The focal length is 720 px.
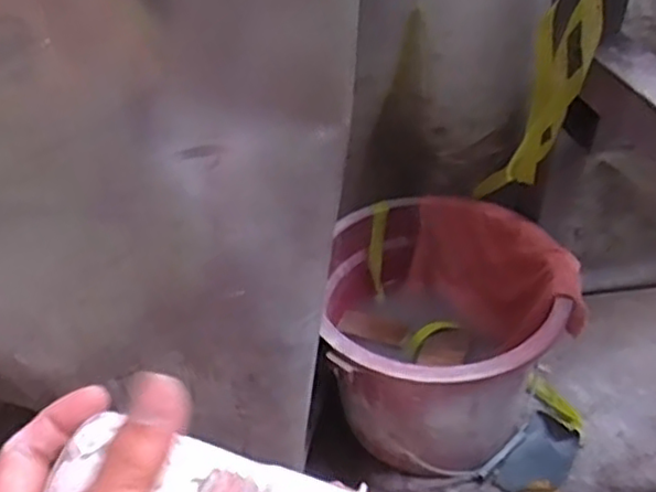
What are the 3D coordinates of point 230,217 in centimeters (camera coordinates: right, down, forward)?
(-8.2, -2.4, 60.7)

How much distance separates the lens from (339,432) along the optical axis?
2.816 ft

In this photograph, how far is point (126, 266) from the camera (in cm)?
61.2

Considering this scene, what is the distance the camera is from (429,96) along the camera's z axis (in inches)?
29.88

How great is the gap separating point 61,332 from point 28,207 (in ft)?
0.390

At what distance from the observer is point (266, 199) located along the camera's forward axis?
0.599m

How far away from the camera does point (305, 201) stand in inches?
23.67

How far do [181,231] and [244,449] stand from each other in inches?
8.92

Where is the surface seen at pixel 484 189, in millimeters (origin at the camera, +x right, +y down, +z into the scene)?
(177, -64, 828)

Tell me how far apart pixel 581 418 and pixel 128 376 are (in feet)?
1.750

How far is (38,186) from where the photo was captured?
569 mm

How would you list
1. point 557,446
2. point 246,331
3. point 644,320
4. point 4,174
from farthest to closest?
point 644,320, point 557,446, point 246,331, point 4,174

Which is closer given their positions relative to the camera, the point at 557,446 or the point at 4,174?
the point at 4,174

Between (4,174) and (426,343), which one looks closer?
(4,174)

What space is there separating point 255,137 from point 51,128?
15.8cm

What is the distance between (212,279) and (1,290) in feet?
0.574

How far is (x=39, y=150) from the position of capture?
559 mm

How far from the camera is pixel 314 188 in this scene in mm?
598

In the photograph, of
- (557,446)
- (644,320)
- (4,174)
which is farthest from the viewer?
(644,320)

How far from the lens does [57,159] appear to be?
565 millimetres

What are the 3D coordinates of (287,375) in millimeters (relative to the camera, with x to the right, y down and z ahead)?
(-38, 122, 678)

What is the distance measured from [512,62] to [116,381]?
0.514m

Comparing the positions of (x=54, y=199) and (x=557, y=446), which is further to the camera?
(x=557, y=446)
